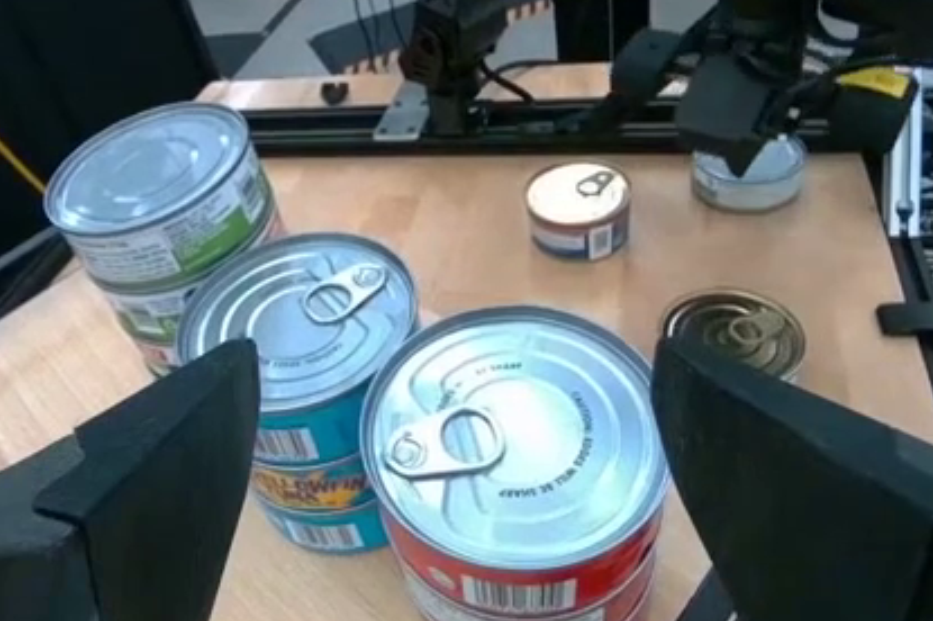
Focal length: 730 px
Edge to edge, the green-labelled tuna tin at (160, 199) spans 8cm.
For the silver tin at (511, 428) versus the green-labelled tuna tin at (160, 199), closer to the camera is the silver tin.
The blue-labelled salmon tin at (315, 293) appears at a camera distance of 27cm.
